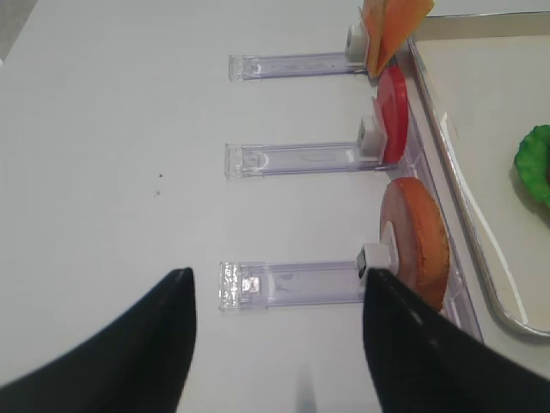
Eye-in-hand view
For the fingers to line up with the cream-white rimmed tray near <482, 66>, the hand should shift 23 cm to the right.
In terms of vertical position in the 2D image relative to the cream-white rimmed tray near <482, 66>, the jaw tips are further down.
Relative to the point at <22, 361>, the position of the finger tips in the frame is higher.
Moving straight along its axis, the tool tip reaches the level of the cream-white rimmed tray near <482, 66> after 38 cm.
